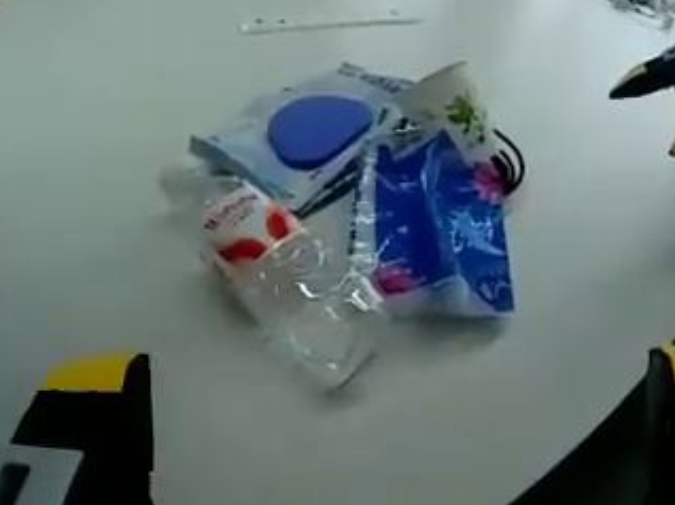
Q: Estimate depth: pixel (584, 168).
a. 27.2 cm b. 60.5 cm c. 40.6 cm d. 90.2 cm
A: c.
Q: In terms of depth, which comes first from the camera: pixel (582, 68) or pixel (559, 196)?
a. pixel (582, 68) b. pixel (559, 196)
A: b.
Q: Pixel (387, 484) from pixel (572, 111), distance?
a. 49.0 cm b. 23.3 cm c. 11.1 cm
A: a.
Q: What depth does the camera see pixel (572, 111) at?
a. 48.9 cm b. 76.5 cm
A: a.
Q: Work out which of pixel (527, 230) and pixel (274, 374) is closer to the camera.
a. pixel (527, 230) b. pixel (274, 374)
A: b.
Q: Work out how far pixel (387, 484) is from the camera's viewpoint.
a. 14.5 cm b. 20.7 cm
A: b.
